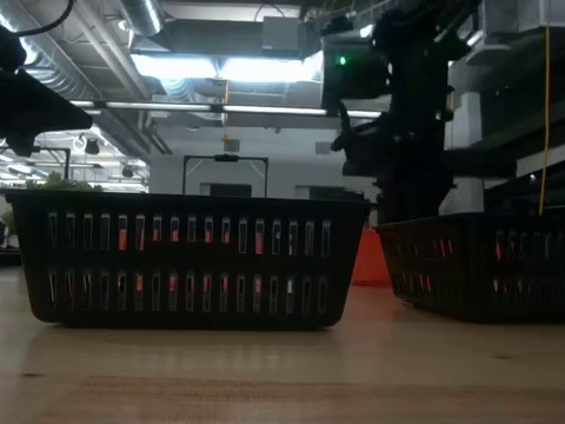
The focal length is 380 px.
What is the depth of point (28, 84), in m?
0.39
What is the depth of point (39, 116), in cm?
39.4
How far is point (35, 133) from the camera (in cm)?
42.2
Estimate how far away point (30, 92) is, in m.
0.40
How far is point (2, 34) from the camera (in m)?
0.39
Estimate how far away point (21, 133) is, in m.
0.41
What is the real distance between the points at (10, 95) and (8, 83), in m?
0.01
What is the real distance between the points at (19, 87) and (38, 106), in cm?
2.3
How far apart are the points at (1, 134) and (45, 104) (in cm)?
9.1
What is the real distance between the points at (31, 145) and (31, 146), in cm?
0.2
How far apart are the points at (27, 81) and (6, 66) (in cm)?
6.7
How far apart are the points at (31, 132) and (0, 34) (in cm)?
9.9
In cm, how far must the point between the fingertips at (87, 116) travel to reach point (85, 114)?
0.7
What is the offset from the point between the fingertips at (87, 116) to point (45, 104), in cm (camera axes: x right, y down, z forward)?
-3.3, -0.6, -2.6
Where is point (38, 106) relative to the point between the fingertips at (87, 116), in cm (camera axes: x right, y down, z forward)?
-3.8, -0.2, -2.9
